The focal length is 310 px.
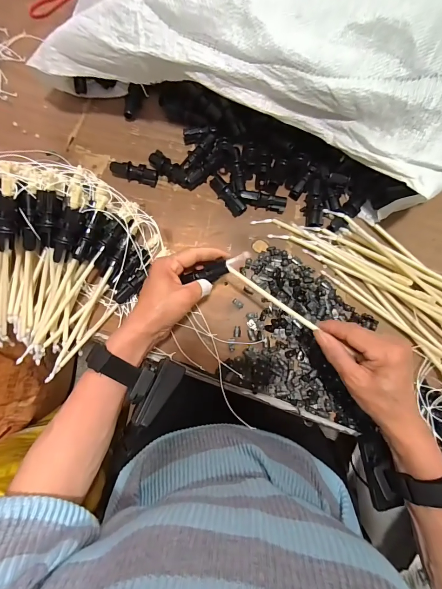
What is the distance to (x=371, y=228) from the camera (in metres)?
0.439

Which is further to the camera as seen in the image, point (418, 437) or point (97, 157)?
point (97, 157)

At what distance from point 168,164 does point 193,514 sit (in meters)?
0.410

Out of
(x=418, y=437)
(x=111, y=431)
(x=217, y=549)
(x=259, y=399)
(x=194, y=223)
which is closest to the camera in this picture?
(x=217, y=549)

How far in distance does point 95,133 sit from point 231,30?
250 millimetres

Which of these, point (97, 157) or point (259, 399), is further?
point (97, 157)

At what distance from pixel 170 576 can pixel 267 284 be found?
1.037 ft

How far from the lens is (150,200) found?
17.92 inches

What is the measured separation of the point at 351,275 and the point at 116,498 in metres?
0.415

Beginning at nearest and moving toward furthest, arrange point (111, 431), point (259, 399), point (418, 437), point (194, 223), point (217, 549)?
point (217, 549) → point (418, 437) → point (111, 431) → point (259, 399) → point (194, 223)

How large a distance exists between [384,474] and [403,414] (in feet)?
0.263

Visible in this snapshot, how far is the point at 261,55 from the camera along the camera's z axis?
33.0 cm

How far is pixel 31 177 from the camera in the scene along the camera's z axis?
375mm

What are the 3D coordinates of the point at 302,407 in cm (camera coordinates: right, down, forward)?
(10.3, 14.2, 39.4)

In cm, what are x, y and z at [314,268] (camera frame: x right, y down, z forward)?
(13.0, -3.6, 43.3)

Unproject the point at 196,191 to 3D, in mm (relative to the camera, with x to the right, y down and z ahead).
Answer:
(-36, -151, 458)

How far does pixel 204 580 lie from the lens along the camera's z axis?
19.0cm

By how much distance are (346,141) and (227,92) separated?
0.510 ft

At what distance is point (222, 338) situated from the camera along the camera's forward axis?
16.29 inches

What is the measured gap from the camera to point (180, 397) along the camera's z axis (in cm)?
47.9

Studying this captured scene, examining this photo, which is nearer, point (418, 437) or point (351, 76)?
point (418, 437)

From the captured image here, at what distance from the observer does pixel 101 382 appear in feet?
1.022

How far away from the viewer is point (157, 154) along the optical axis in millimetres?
448
